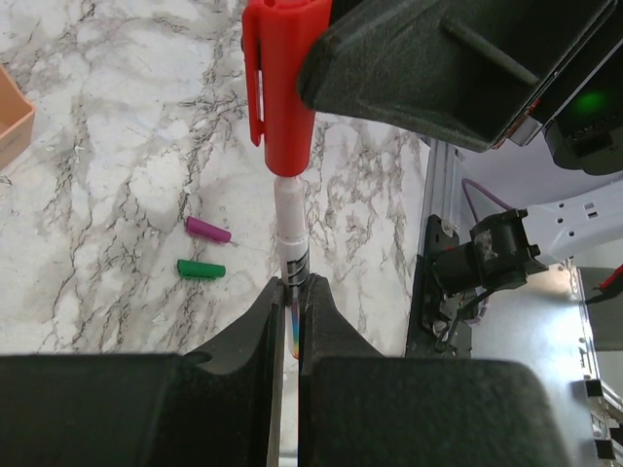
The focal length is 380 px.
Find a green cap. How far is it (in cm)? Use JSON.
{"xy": [191, 269], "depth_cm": 31.7}
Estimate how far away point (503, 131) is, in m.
0.118
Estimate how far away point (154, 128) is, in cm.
35.3
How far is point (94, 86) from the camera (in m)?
0.331
